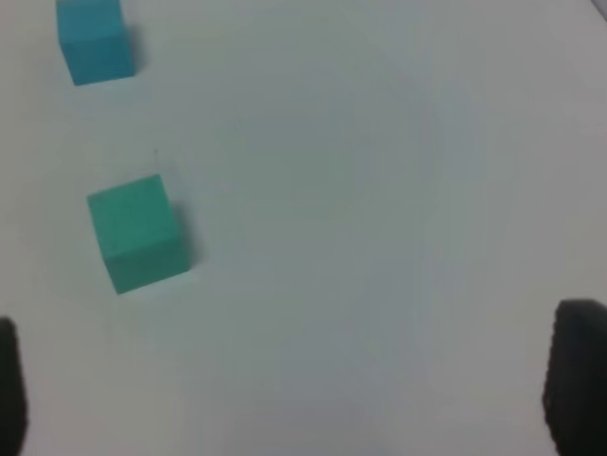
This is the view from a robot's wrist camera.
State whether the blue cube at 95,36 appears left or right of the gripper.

Left.

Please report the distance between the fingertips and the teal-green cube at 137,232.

Approx. 24 centimeters.

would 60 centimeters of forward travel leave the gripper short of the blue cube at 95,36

No.

